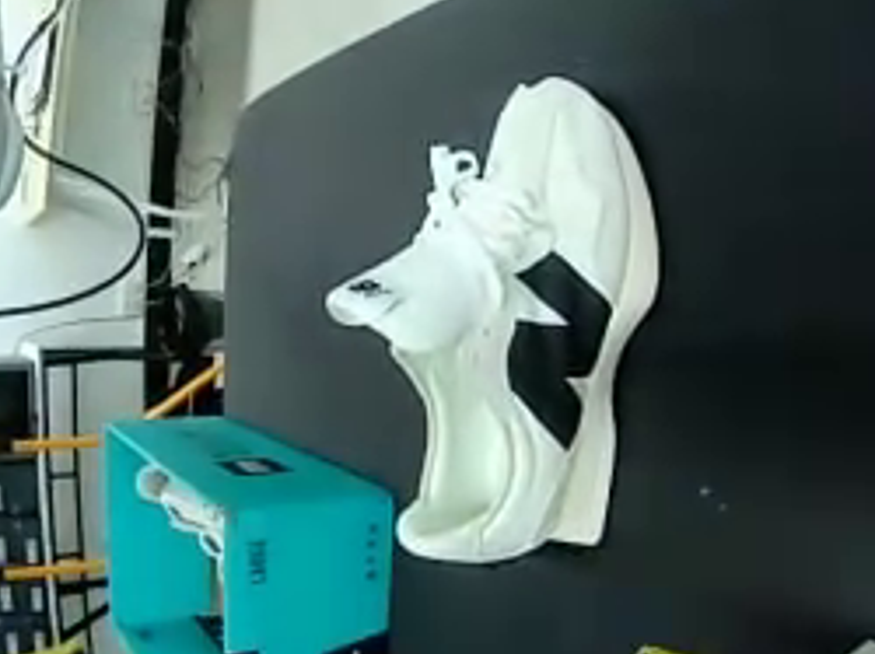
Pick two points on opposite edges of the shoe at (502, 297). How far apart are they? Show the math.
Real span ≈ 25.3 cm
Edge pixels: (458, 151), (576, 542)
Span in the image = √((576 − 458)² + (542 − 151)²) = 408 px
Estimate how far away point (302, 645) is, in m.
0.593
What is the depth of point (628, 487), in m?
0.419
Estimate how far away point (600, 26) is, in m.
0.408
